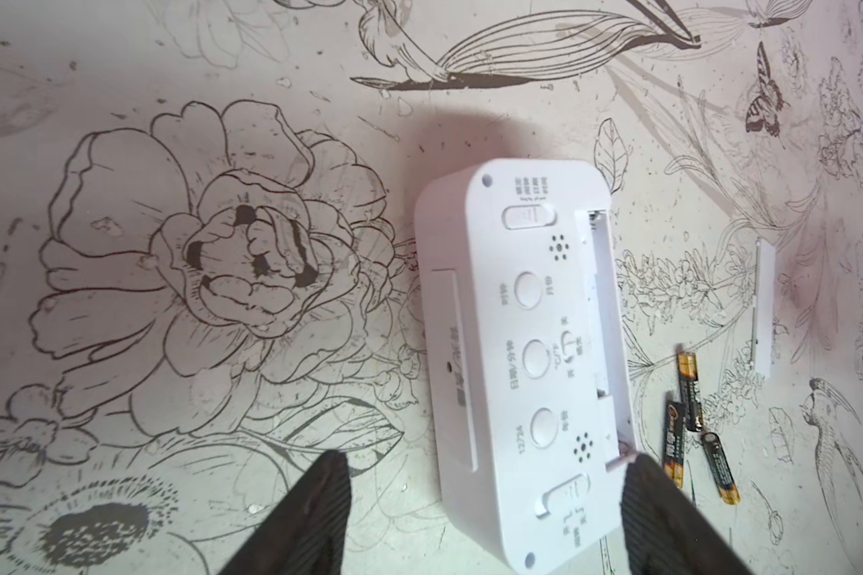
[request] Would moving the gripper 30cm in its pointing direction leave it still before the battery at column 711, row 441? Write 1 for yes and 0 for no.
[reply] 0
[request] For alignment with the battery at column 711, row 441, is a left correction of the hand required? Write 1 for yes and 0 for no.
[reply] 0
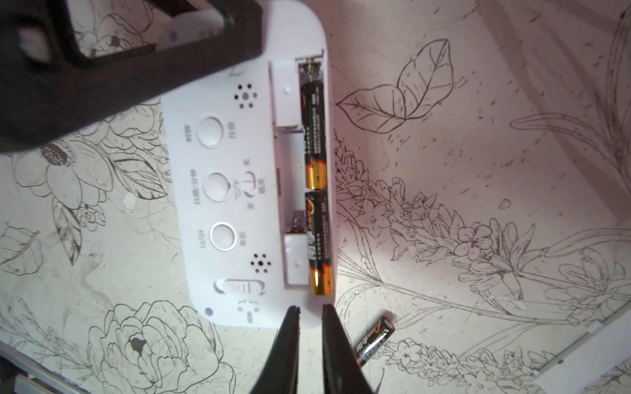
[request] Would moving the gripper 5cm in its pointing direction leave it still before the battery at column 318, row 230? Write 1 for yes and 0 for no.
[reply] 0
